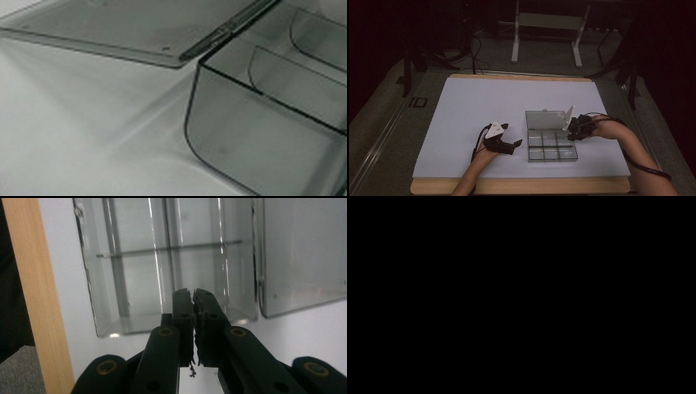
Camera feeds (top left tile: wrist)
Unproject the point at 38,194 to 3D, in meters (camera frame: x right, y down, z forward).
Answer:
(-0.048, 0.035, 0.144)

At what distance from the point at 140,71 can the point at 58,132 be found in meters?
0.061

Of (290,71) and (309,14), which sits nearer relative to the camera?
(290,71)

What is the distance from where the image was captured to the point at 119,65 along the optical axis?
214mm

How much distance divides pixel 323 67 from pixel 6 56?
0.574 feet

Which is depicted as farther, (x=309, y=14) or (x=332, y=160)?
(x=309, y=14)

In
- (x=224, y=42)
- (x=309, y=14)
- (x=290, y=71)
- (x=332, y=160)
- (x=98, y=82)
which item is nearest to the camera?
(x=332, y=160)

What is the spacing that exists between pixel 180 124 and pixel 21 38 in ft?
0.298

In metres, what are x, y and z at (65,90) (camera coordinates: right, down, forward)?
(-0.051, -0.004, 0.191)

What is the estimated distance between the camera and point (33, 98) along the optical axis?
0.183m

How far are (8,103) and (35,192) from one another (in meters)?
0.051

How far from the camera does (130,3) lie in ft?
0.885

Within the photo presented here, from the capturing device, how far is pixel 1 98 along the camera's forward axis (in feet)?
0.586

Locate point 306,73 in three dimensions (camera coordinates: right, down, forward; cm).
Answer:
(7.3, -1.4, 23.6)

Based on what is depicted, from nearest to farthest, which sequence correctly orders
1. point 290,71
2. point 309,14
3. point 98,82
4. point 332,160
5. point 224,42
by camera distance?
point 332,160 → point 224,42 → point 98,82 → point 290,71 → point 309,14

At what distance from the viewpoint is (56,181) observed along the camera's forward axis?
15.0 cm

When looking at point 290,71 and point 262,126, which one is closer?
point 262,126

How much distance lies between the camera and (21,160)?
0.506ft

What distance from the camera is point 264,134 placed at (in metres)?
0.146

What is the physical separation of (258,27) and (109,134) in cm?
8.2

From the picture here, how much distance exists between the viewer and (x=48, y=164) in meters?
0.156

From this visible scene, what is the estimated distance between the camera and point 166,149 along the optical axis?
0.569 ft

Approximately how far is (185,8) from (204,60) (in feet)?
0.440
